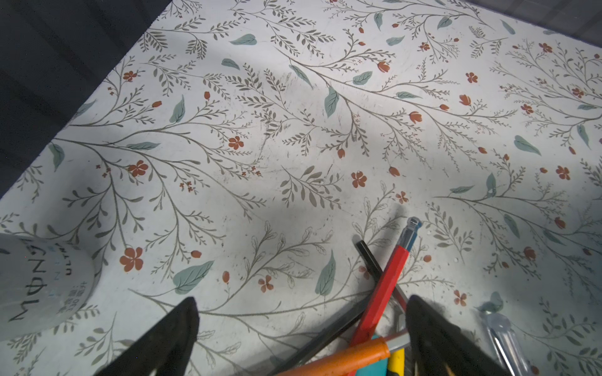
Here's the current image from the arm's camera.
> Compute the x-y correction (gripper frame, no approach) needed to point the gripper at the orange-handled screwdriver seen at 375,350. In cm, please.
In the gripper frame, pointing the fingers straight at the orange-handled screwdriver seen at 375,350 calls for a shift of 5.1 cm to the right and 7.0 cm down.
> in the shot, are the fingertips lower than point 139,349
No.
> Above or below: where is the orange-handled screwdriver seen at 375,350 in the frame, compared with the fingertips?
The orange-handled screwdriver seen at 375,350 appears below the fingertips in the frame.
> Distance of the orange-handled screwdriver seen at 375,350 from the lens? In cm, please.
Measured from the camera, the orange-handled screwdriver seen at 375,350 is 14.4 cm away.
